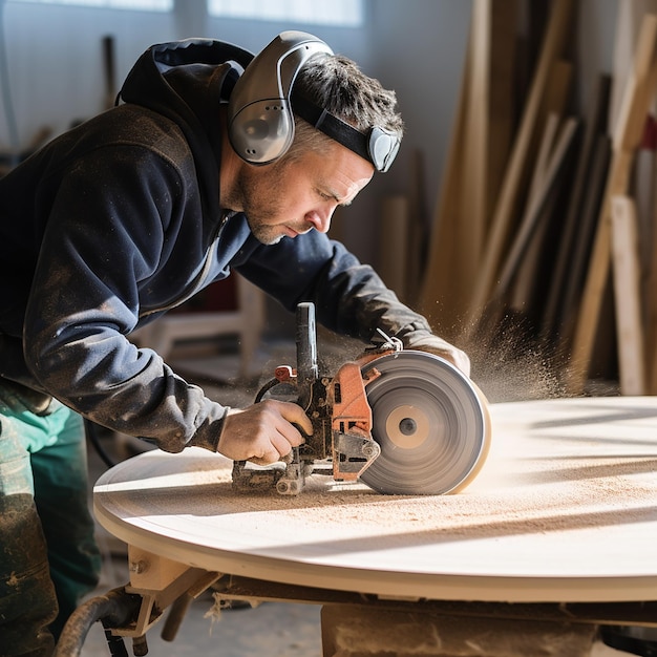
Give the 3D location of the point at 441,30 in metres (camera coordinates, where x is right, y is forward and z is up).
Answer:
(0.98, 7.80, 2.58)

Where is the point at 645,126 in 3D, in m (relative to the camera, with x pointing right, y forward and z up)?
(1.78, 5.03, 1.13)

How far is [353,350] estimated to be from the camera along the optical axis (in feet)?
8.66

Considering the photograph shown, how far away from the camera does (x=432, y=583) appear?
1.42 metres

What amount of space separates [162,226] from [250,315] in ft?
16.2

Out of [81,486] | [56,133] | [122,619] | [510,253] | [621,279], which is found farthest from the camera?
[56,133]

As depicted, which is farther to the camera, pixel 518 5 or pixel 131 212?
pixel 518 5

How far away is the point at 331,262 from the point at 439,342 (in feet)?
1.67

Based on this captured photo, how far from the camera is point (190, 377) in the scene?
7.04 metres

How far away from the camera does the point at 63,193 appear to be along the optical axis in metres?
1.80

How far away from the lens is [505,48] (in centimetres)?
637

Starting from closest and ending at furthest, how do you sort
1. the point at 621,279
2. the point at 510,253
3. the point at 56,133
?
the point at 621,279
the point at 510,253
the point at 56,133

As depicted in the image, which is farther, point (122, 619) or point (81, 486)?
point (81, 486)

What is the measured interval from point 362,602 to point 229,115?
1.04 metres

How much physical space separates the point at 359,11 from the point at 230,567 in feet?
26.5

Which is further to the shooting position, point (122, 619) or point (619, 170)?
point (619, 170)

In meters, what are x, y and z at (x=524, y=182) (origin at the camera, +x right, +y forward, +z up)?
(1.31, 6.02, 0.98)

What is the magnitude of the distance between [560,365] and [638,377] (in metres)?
0.40

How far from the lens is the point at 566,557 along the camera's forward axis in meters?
1.47

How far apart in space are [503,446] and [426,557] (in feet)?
2.90

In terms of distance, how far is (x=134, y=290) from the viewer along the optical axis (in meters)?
1.83

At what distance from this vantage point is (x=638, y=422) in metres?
2.50

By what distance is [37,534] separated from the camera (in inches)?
80.3
